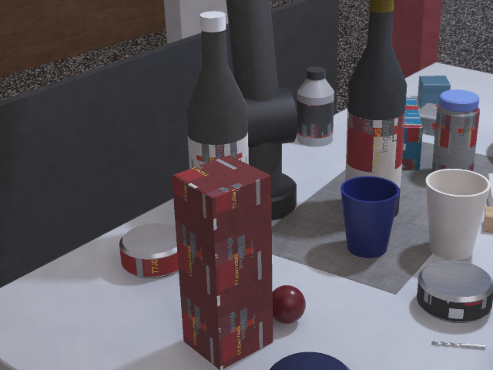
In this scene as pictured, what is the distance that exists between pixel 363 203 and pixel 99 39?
3.933 meters

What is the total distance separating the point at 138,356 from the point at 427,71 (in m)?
1.031

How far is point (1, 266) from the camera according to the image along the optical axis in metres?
1.333

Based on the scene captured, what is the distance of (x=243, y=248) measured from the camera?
82.4 cm

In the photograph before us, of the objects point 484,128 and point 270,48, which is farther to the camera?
point 484,128

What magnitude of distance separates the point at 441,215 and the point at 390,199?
0.215ft

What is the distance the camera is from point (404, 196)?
1204 mm

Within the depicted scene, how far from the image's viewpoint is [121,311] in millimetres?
963

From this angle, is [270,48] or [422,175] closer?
[270,48]

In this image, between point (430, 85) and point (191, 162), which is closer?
point (191, 162)

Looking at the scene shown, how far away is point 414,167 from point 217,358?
54.8 cm

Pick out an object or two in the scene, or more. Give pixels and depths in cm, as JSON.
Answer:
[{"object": "bottle", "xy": [377, 104], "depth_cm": 106.0}, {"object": "ball", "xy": [288, 304], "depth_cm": 91.0}]

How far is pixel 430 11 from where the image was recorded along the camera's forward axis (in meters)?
3.861

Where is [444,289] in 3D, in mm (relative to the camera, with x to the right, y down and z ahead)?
(221, 116, 926)

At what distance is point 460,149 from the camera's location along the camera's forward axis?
119.4 cm

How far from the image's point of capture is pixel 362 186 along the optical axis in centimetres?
107.2

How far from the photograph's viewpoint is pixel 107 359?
885mm

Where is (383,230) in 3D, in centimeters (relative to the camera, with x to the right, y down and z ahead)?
(17.0, 5.6, 103.4)
